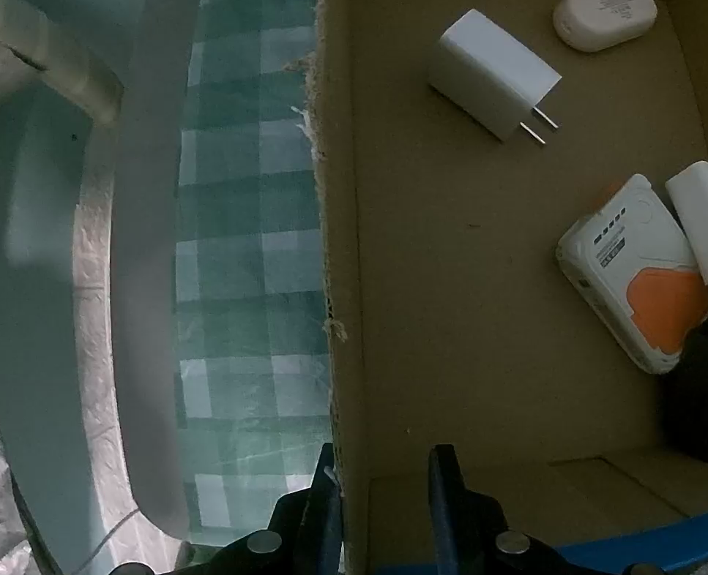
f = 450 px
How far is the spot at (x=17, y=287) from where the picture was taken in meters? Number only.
0.394
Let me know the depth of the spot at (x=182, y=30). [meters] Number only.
0.223
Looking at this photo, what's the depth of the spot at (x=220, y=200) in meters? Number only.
0.217
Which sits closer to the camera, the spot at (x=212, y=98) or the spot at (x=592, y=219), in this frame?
spot at (x=592, y=219)
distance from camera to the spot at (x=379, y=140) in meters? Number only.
0.214
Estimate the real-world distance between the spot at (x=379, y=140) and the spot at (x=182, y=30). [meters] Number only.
0.141
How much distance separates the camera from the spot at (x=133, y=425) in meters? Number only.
0.216
